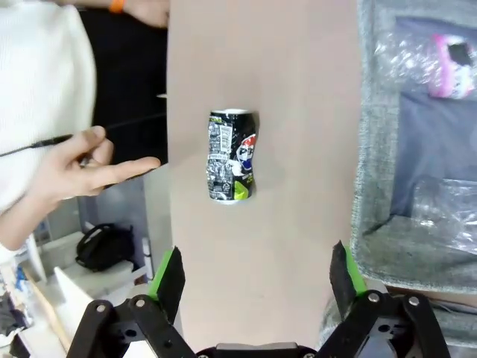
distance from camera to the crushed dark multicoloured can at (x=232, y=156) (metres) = 0.31
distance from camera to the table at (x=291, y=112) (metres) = 0.30
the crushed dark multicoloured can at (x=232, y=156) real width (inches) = 2
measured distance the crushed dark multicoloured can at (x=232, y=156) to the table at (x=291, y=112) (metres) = 0.08
